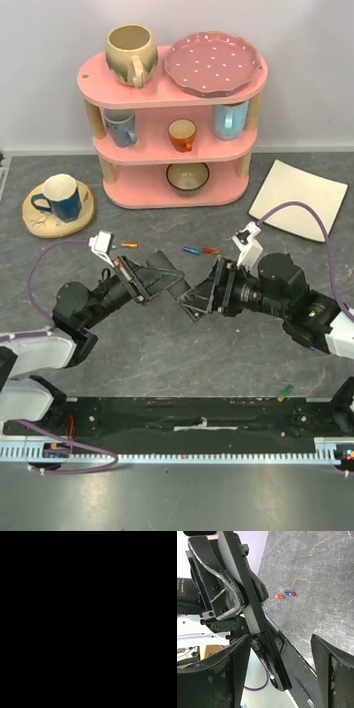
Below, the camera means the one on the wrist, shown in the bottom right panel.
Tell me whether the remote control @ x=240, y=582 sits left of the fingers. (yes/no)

Yes

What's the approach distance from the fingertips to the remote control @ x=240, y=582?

2.0 centimeters

